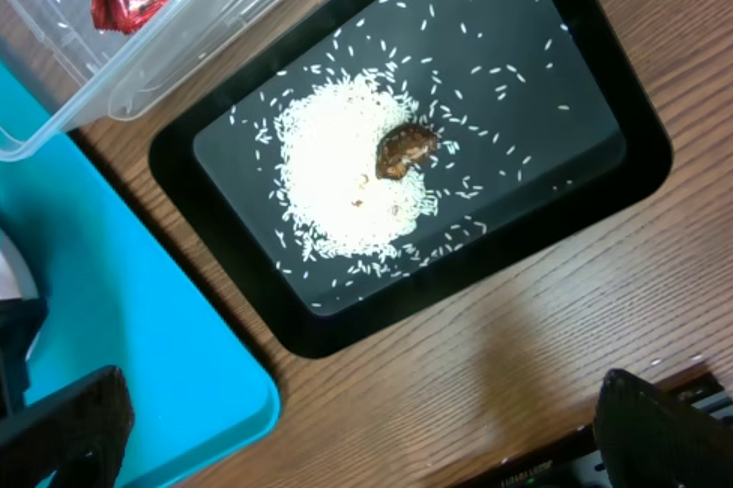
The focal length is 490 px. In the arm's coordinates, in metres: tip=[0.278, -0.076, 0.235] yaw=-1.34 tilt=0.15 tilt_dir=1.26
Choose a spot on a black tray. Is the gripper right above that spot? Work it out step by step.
Black tray: pixel (597, 143)
Going straight down, the gripper lands at: (410, 151)
Gap right in the image ~ 0.114 m
Gap up in the image ~ 0.005 m
Image right, in the arm's axes = (cos(yaw), sin(yaw)) = (cos(-1.34), sin(-1.34)) = (0.229, -0.973)
Image up, in the arm's axes = (-sin(yaw), cos(yaw)) = (0.973, 0.229)
Move = gap right * image right + gap up * image up = 0.114 * (0.229, -0.973) + 0.005 * (0.973, 0.229) = (0.031, -0.110) m
Target = tip + move = (0.278, -0.076) + (0.031, -0.110) = (0.309, -0.186) m
Distance to move = sqrt(0.031**2 + (-0.110)**2) = 0.114 m
Lined up (within 0.02 m)? 0.114 >= 0.02, so no
